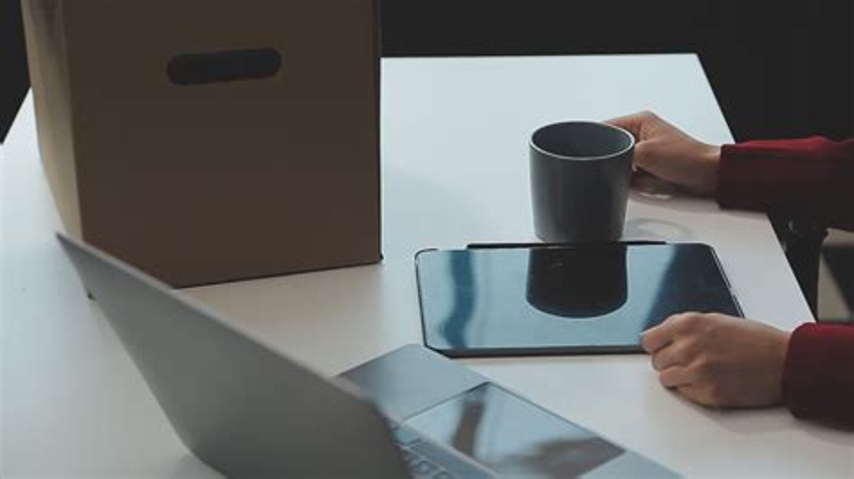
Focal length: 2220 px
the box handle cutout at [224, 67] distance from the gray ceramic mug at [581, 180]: 0.30 m.
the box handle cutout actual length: 0.09 m.
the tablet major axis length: 0.24 m.
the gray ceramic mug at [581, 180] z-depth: 1.80 m.
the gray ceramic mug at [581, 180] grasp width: 0.08 m.
